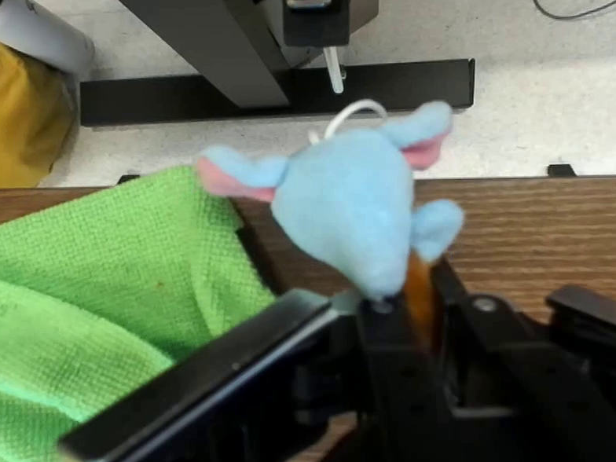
Prompt: Quick check: how far is the spot at pixel [378, 185] from the rumpled green cloth at [58, 307]? (Unit: cm) Return JSON.
Response: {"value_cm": 12.5}

Prompt: How far away does the rumpled green cloth at [58, 307] sit from the point where this was shot? (Unit: cm) Return JSON.
Response: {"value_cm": 19.9}

Prompt: Which is farther out, the spot at pixel [22, 135] or the spot at pixel [63, 4]? Return JSON.
Response: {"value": "spot at pixel [63, 4]"}

Prompt: Give the depth of the spot at pixel [45, 210] relative to the camera. (Unit: cm) Return JSON.
Response: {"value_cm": 21.0}

Prompt: Determine whether the spot at pixel [23, 264] is located at a distance greater than 40 cm from the camera. Return JSON.
Response: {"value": false}

Prompt: Which is further off, the spot at pixel [421, 1] or the spot at pixel [378, 185]? Return JSON.
Response: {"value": "spot at pixel [421, 1]"}

